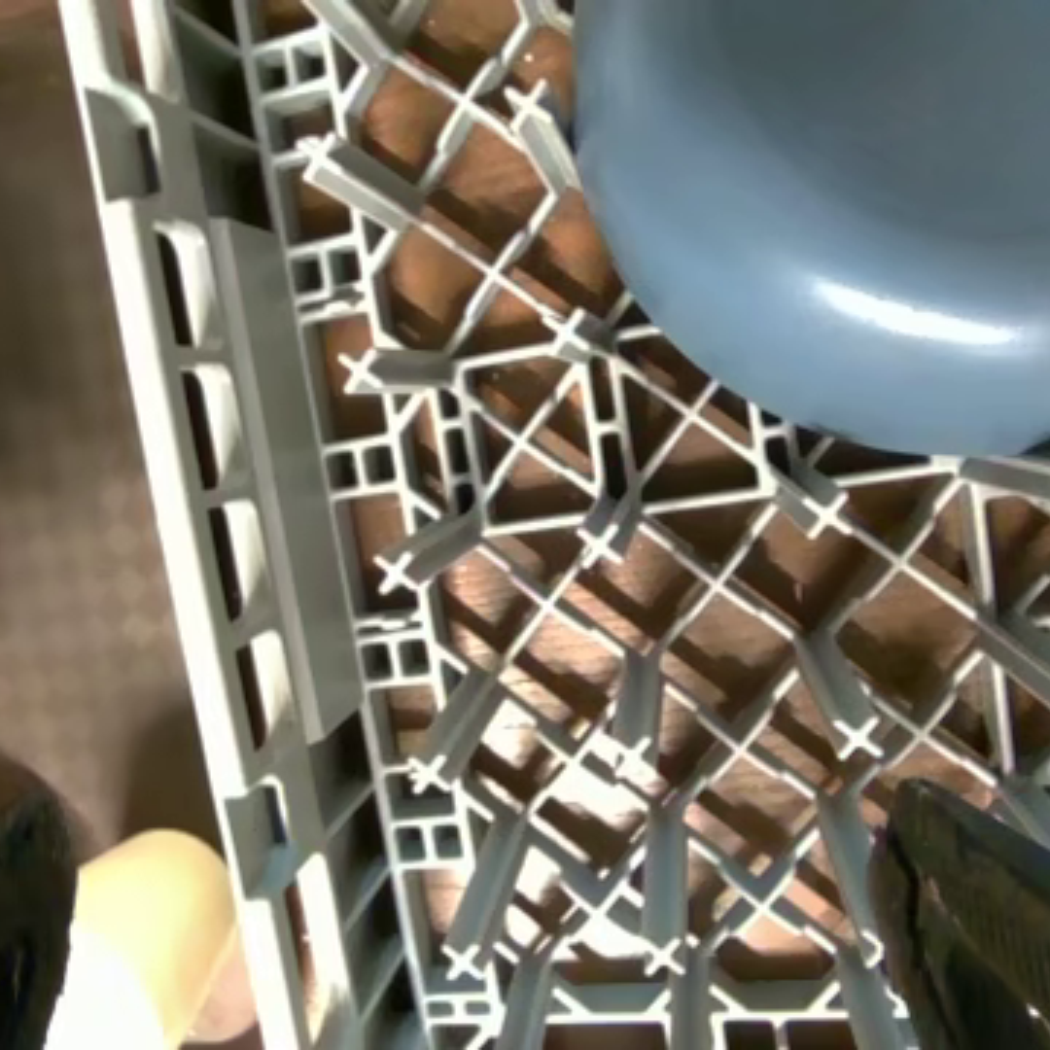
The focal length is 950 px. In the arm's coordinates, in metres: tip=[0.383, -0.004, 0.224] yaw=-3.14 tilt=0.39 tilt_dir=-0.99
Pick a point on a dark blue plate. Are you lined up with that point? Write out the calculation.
Dark blue plate: at (961, 202)
Where the gripper would land: (610, 560)
Gap right in the picture ≈ 0.074 m
Gap up in the picture ≈ 0.089 m
Picture right, in the arm's axes = (cos(yaw), sin(yaw)) = (cos(-3.14), sin(-3.14)) = (-1.000, -0.002)
Picture up, in the arm's axes = (-sin(yaw), cos(yaw)) = (0.002, -1.000)
Move = gap right * picture right + gap up * picture up = 0.074 * (-1.000, -0.002) + 0.089 * (0.002, -1.000) = (-0.074, -0.089) m
Target = tip + move = (0.383, -0.004) + (-0.074, -0.089) = (0.309, -0.093) m
Length of the move = sqrt((-0.074)^2 + (-0.089)^2) = 0.116 m
Lined up (within 0.02 m)? 0.116 >= 0.02, so no
